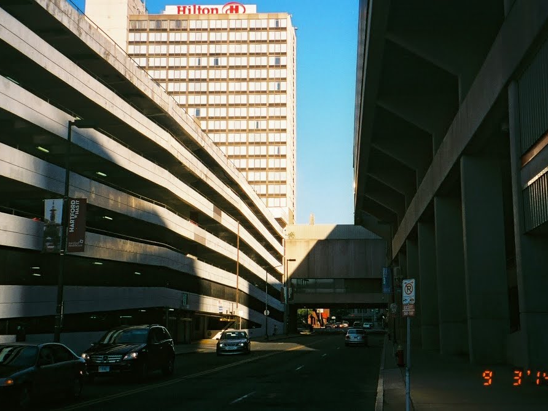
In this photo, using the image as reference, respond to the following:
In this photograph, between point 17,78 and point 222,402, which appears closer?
point 222,402

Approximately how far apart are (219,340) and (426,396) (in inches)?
903

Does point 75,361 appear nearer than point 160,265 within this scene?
Yes

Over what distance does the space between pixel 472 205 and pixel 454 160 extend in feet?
8.30

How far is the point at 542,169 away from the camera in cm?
1699

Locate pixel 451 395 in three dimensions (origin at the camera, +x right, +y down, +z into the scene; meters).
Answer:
(4.08, 4.38, 15.22)

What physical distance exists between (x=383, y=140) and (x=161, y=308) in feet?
66.5

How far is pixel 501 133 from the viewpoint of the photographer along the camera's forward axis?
2464 cm

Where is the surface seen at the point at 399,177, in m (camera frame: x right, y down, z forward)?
(9.94, -2.19, 52.36)

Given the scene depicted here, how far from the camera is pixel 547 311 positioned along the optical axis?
17.9 meters

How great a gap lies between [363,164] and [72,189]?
74.3ft

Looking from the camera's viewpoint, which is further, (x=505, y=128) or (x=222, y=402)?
(x=505, y=128)

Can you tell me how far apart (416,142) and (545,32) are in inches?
1076

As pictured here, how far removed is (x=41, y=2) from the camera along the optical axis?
108 ft

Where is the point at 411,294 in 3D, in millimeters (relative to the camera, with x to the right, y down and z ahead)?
(2678, 1737, 12908)

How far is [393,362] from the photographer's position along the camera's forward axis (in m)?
28.8

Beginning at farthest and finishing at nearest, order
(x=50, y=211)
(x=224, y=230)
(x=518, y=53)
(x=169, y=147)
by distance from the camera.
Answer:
(x=224, y=230) > (x=169, y=147) > (x=50, y=211) > (x=518, y=53)

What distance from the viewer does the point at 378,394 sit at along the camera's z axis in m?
15.8

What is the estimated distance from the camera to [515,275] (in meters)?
47.8

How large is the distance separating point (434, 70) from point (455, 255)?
9396mm

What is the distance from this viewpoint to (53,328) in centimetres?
3530

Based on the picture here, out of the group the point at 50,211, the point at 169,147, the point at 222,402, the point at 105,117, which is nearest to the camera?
the point at 222,402

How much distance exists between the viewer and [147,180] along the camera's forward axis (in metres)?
45.9
